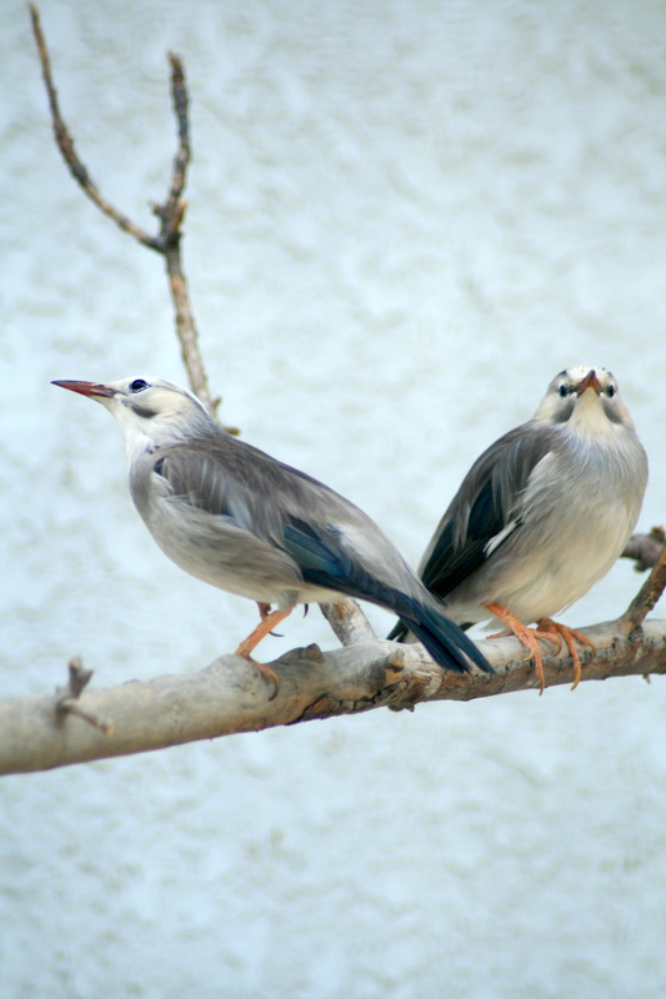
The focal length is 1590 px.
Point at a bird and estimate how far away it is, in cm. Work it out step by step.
Position in the image: (259, 520)
Endpoints: (56, 381), (491, 669)
Apparent size = √((491 − 56)² + (669 − 381)²) = 522 px
Physical size ≈ 21.5 cm
Distance = focal length × physical size / apparent size = 1590 × 21.5 / 522 = 65.5 cm
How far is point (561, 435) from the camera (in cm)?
77.8
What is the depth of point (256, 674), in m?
0.617
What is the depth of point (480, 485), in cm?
79.8
